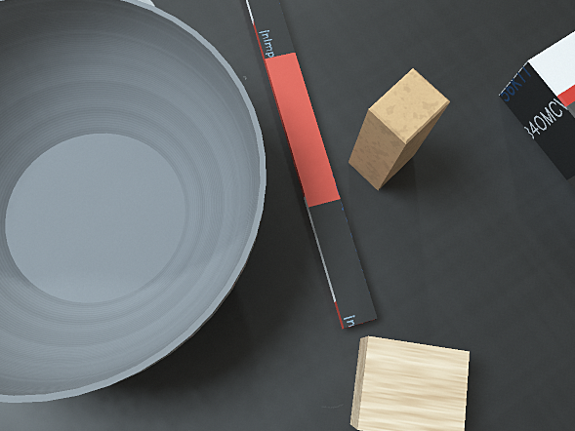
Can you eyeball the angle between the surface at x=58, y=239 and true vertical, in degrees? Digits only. 90
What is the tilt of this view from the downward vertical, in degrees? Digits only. 14
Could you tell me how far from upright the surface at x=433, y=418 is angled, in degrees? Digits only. 90
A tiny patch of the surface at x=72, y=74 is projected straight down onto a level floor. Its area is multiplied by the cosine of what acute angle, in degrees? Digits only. 52
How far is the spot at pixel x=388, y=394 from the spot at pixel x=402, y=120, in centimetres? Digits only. 10.0
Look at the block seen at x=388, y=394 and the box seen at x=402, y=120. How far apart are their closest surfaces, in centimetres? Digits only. 6.4
